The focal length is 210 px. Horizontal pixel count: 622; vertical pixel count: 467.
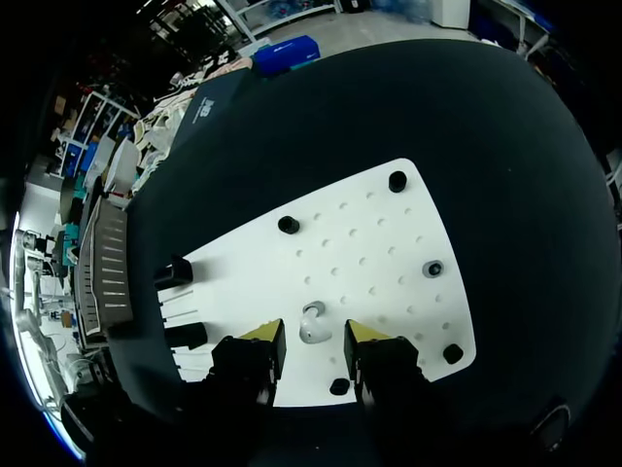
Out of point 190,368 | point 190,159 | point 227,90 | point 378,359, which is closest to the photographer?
point 378,359

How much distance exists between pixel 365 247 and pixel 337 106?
5.31 inches

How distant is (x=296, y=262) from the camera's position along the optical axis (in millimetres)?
144

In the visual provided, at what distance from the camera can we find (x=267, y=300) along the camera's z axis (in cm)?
14.7

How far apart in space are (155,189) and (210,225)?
17.3 cm

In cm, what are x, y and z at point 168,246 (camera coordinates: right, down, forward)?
(-18.2, 0.3, 20.8)

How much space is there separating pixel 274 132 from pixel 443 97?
0.563 ft

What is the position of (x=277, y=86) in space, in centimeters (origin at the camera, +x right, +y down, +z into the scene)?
(-4.6, -19.1, 19.1)

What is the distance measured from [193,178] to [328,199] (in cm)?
17.7

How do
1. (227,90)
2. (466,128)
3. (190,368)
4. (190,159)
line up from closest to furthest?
(466,128), (190,368), (190,159), (227,90)

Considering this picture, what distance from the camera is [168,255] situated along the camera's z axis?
0.206 meters

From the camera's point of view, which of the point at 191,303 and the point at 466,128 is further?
the point at 191,303

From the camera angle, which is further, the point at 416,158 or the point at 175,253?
the point at 175,253

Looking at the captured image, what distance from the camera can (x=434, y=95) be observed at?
0.132 metres

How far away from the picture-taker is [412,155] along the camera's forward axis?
0.439 feet

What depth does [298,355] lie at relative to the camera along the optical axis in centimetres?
13.4

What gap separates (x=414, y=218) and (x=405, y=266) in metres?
0.032

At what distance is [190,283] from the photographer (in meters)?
0.176

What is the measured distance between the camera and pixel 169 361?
190 mm

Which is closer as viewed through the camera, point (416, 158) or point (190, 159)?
point (416, 158)

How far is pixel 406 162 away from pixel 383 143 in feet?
0.093

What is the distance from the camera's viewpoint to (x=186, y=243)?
196 mm

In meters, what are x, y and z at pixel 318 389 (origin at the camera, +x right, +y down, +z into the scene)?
(0.002, 0.109, 0.126)
